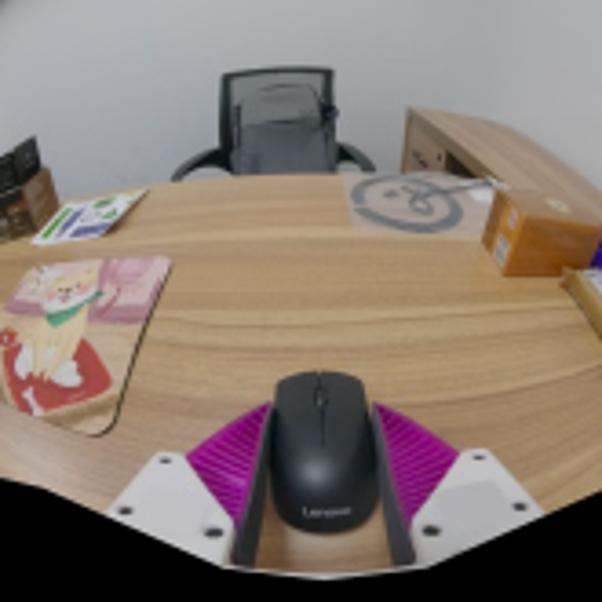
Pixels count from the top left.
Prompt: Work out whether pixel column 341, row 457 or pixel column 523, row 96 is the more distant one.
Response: Farther: pixel column 523, row 96

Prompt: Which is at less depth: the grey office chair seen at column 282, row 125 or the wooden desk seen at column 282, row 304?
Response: That would be the wooden desk.

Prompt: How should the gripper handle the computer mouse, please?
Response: Grip it gently by its two sides and avoid pressing on the buttons or scroll wheel.

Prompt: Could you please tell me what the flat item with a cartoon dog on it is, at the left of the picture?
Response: It looks like a mouse pad.

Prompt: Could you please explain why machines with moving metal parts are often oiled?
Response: Oil reduces friction between the parts, so they run smoothly and wear out more slowly.

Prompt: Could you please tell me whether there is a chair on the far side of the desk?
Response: Yes, there is.

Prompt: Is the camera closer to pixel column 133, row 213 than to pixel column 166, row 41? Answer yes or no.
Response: Yes

